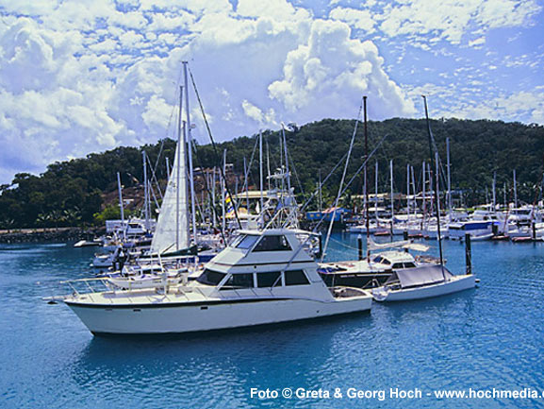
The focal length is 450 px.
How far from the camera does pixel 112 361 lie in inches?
708

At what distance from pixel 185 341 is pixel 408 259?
50.6 feet

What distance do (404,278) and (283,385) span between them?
1343 cm

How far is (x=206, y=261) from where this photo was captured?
39.6 meters

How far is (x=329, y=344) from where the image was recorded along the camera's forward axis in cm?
1923

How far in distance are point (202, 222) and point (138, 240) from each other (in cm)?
1567

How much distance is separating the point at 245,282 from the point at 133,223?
49.4 m

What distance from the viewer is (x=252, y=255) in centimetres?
2076

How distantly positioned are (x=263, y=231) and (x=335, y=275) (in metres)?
7.80

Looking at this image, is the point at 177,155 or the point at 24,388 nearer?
the point at 24,388

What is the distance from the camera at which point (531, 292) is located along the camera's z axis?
2798cm

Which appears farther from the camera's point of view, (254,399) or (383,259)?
(383,259)

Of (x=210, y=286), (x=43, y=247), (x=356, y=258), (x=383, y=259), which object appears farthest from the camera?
(x=43, y=247)

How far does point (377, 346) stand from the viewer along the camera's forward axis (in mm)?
19066

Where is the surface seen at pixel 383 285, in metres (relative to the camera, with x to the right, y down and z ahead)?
(6.84, 4.99, 27.31)

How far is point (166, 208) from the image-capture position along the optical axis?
108ft

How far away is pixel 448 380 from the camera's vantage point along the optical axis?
1564cm

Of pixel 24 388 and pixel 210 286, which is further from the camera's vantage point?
pixel 210 286

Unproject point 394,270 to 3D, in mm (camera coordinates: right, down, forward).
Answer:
(7393, 3985, 26796)

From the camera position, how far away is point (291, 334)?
2019cm

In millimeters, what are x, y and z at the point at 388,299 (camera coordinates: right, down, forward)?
(6733, 5487, 25592)

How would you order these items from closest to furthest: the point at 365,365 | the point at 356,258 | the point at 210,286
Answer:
1. the point at 365,365
2. the point at 210,286
3. the point at 356,258

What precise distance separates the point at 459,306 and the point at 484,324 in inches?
134
